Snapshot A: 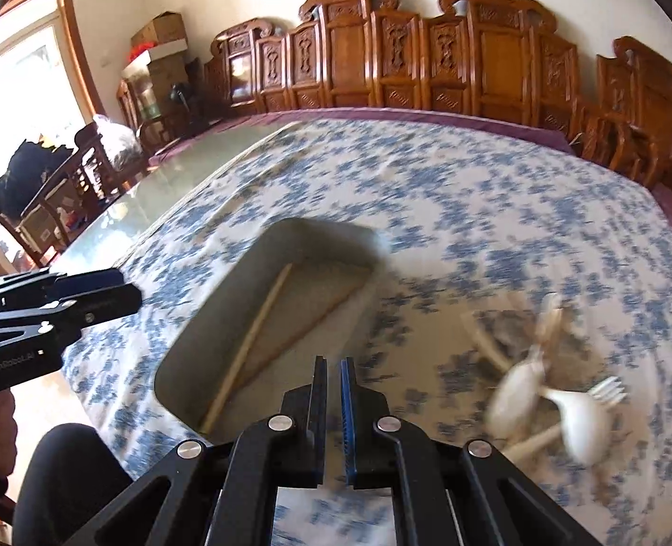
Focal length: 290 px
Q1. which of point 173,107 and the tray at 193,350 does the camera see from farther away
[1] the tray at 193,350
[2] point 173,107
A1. [2]

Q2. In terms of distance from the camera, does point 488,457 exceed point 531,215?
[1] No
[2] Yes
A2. [1]

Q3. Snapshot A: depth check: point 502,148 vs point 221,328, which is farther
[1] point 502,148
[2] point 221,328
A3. [1]

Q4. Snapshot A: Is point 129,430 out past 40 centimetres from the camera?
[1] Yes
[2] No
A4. [2]

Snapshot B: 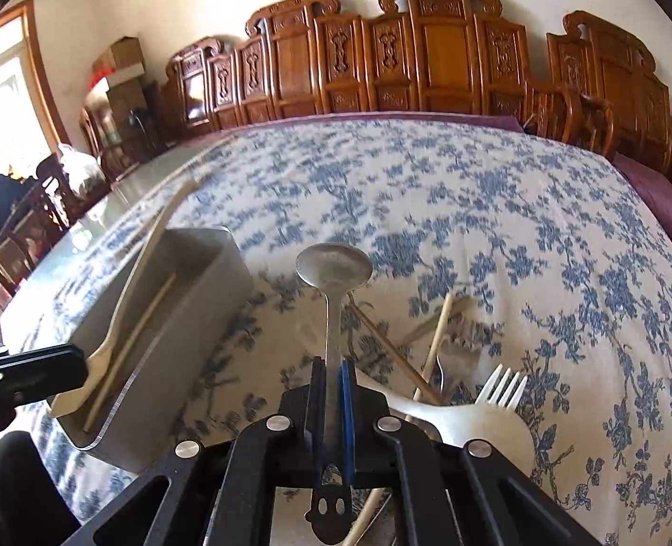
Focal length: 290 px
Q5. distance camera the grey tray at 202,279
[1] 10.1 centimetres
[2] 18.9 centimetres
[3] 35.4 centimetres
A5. [2]

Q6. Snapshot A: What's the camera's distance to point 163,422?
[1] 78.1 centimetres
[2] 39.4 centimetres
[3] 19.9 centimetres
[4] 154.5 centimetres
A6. [3]

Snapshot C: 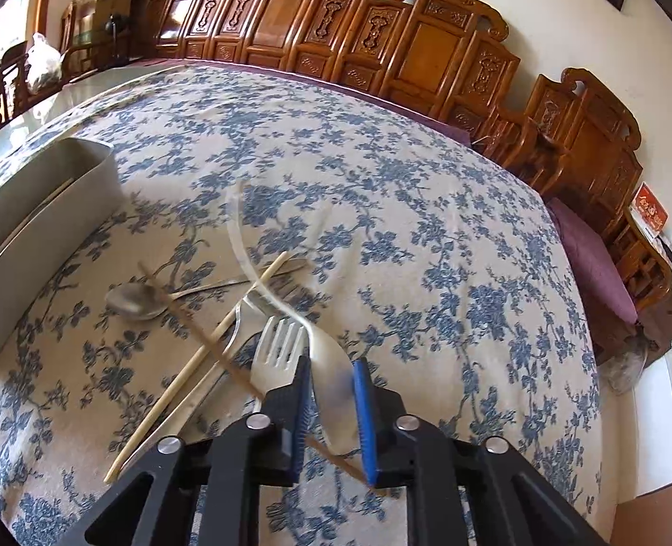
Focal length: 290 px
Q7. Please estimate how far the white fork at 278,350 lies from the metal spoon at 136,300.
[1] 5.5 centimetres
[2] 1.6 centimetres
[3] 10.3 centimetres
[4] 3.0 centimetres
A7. [3]

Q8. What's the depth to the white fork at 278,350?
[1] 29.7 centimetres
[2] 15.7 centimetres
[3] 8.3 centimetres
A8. [2]

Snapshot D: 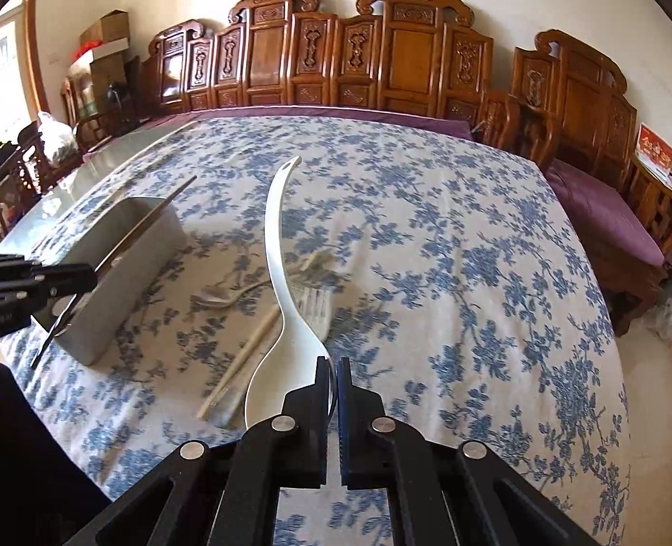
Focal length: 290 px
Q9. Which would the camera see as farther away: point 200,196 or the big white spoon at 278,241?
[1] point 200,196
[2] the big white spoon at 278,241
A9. [1]

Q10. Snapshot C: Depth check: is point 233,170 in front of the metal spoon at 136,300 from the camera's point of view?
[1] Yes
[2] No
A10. [2]

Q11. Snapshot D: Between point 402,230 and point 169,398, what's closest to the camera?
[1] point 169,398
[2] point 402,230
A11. [1]

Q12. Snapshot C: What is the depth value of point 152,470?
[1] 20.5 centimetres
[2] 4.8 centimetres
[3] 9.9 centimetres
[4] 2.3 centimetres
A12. [2]

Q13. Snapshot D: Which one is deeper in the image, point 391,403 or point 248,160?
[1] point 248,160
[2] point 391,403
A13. [1]

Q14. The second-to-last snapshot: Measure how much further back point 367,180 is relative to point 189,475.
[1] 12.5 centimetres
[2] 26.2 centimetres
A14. [2]

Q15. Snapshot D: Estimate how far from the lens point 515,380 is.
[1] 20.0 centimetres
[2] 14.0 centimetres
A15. [1]

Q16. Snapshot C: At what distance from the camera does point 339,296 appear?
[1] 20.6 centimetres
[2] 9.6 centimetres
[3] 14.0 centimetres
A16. [1]

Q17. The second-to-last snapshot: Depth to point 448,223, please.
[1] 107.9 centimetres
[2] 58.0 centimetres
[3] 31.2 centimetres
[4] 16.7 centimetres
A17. [3]

